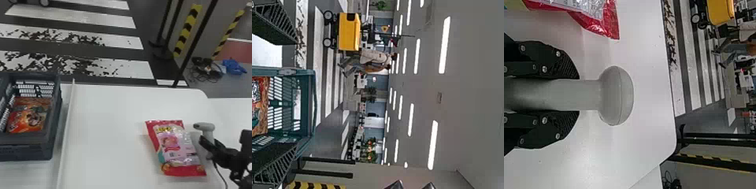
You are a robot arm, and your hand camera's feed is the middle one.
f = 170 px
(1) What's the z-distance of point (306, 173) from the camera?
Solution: 228 centimetres
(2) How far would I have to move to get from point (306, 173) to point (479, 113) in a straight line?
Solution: 267 centimetres
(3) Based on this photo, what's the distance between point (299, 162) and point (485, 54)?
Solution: 325 centimetres
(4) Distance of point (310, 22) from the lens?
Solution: 268 centimetres
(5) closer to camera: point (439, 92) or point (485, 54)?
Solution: point (485, 54)
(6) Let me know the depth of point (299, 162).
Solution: 253 centimetres
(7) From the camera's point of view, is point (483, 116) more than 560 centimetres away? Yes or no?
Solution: no
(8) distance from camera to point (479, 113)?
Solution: 270 centimetres
